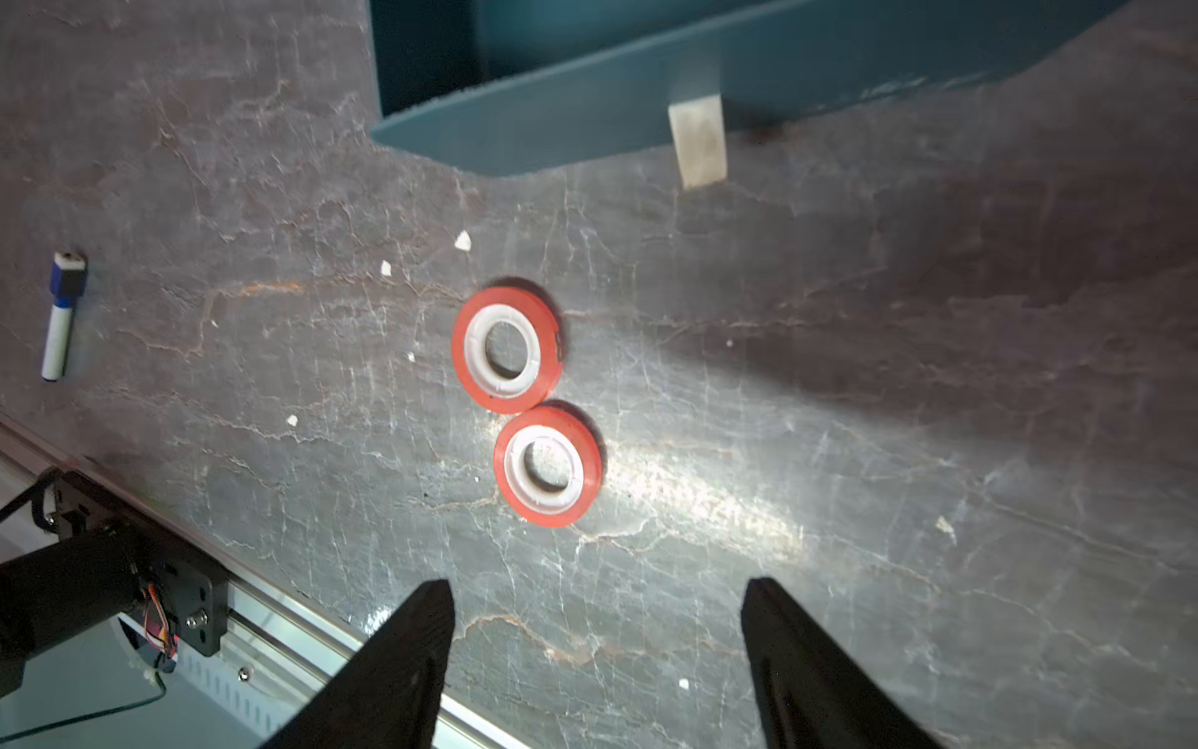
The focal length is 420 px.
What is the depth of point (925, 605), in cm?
15.6
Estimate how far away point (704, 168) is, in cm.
12.3
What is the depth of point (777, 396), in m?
0.16
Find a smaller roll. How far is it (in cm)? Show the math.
Location: (551, 508)
Endpoints: (526, 412), (572, 523)
Size in pixels = √((572 - 526)² + (523 - 412)²) = 120 px
True size ≈ 5.2 cm
Distance = focal length · true size / size in pixels = 420 · 5.2 / 120 = 18.2 cm
